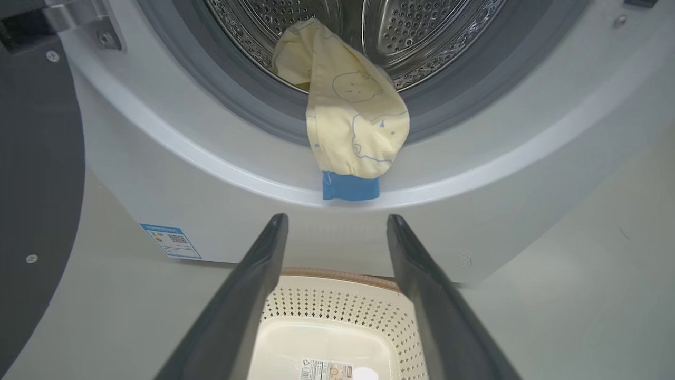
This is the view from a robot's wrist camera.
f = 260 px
Q1. What distance is the clothes at pixel (x=353, y=121) from the camera at?
A1. 9.8in

Q2. What distance is point (x=445, y=87) from the camera at?
A2. 9.3in

Q3. What distance is point (x=210, y=244) from the camera at?
A3. 16.4in

Q4. What distance is point (x=87, y=144) from the camera at?
A4. 10.5in

Q5. What distance is point (x=511, y=227) from the camera at?
A5. 12.7in

Q6. What distance is point (x=73, y=174) from the camera at?
A6. 7.6in

Q7. distance from point (x=511, y=227) to the clothes at pixel (x=353, y=121)?
A7. 9.8in

